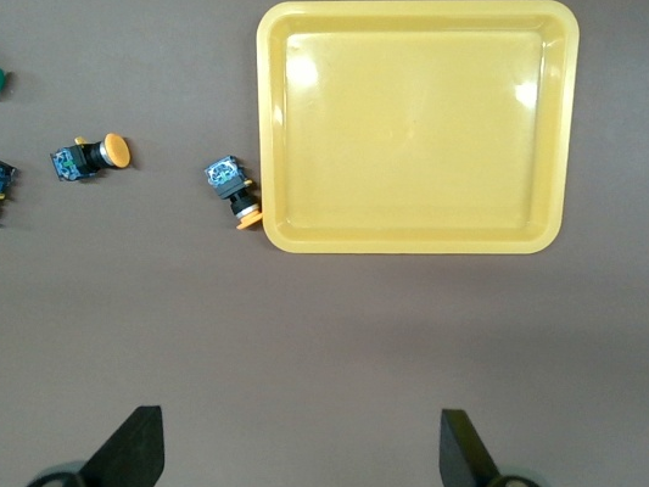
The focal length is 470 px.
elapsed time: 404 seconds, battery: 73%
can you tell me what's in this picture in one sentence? a yellow tray sits on a plain grey surface with a few small parts with blue and black bodies to its left, and two dark gripper fingers poke in at the bottom.
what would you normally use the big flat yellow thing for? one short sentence it's normally used for holding or carrying things.
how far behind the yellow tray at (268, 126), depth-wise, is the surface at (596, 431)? About 83 millimetres further away.
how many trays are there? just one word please one
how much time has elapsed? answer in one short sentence 404 seconds have elapsed.
